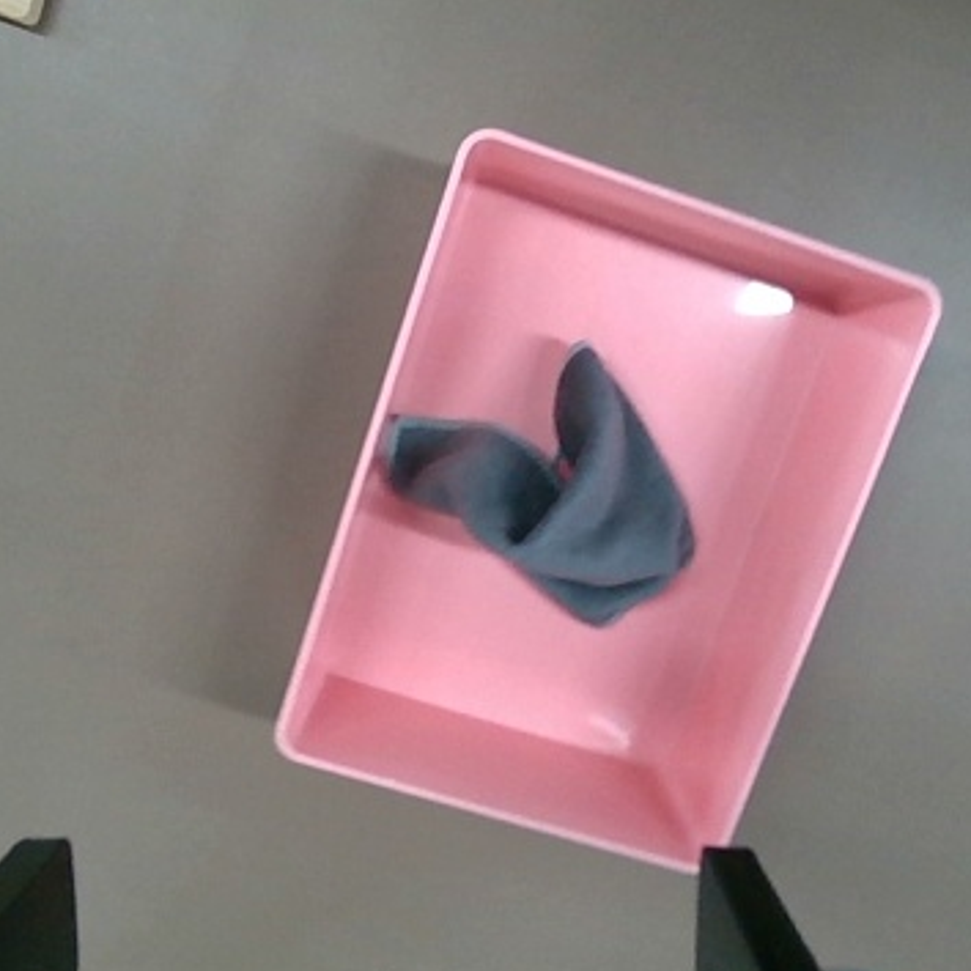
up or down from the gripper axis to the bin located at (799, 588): down
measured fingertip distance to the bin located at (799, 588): 0.426 metres
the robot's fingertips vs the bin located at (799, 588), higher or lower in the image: lower
